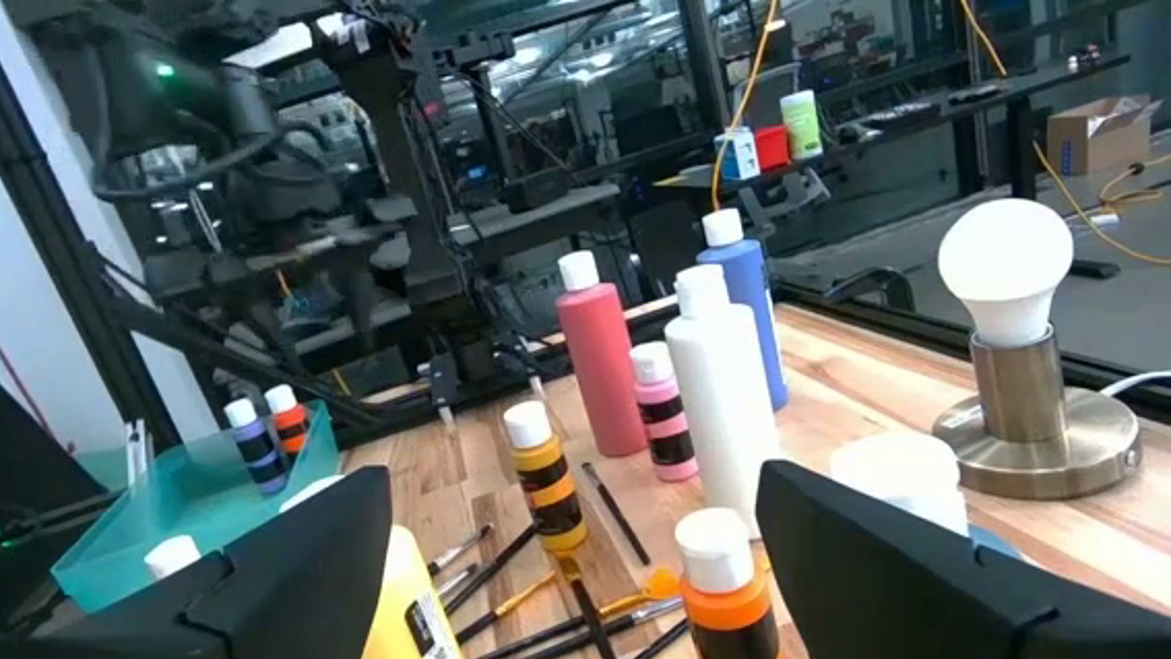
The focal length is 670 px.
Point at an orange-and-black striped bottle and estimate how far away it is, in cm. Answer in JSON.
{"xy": [723, 585], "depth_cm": 24.8}
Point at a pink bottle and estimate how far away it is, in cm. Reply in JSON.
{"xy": [589, 312], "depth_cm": 51.2}
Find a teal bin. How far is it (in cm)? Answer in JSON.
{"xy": [195, 496], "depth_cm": 73.7}
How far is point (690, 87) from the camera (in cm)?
330.8
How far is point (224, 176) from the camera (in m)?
0.429
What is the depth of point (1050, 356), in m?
0.360
